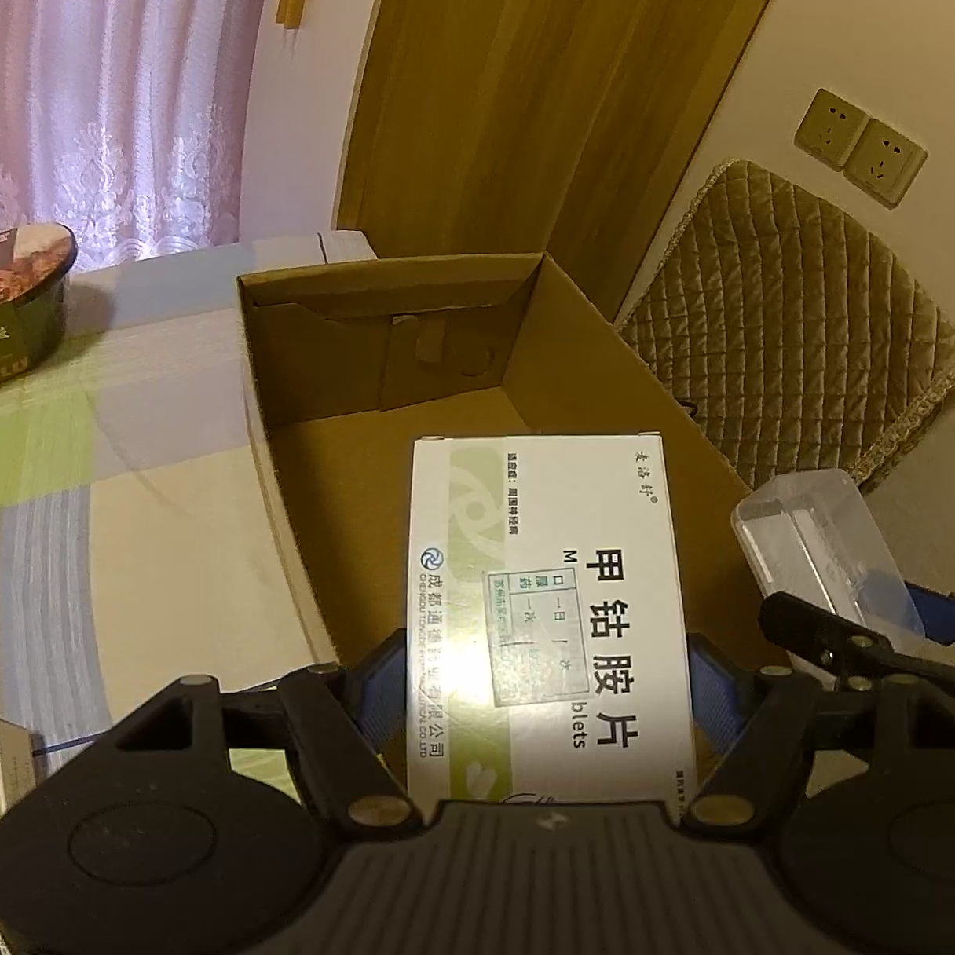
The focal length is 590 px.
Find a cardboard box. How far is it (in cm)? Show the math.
Position in the image: (549, 686)
Endpoints: (408, 625), (682, 625)
Apparent span = 682 - 408 = 274 px
Real span ≈ 6.8 cm
Distance from the camera = focal length * real span / apparent span = 590 * 6.8 / 274 = 14.6 cm
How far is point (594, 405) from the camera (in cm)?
38.4
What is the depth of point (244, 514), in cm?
34.0
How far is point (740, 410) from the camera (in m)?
0.726
